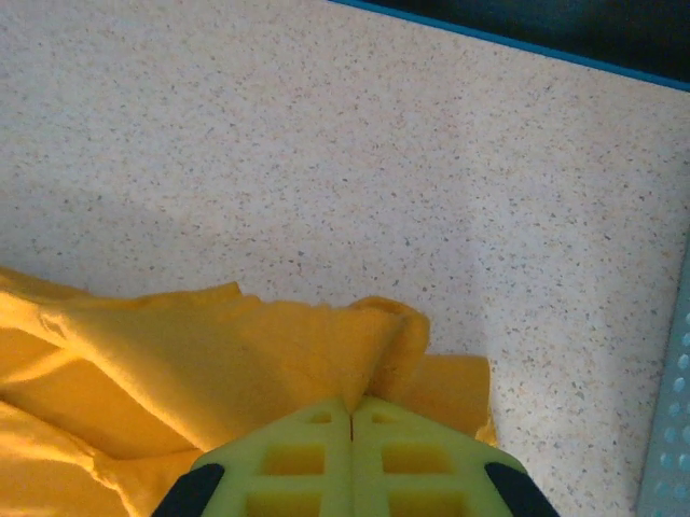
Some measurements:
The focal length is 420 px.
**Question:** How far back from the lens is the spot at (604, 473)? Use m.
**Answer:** 0.25 m

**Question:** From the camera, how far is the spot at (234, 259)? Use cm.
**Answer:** 31 cm

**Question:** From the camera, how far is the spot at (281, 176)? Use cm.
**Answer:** 33 cm

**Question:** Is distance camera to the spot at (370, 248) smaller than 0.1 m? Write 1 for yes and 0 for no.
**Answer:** 0

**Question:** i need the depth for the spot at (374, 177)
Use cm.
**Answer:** 33 cm

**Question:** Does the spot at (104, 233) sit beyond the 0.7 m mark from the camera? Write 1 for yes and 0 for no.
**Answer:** 0

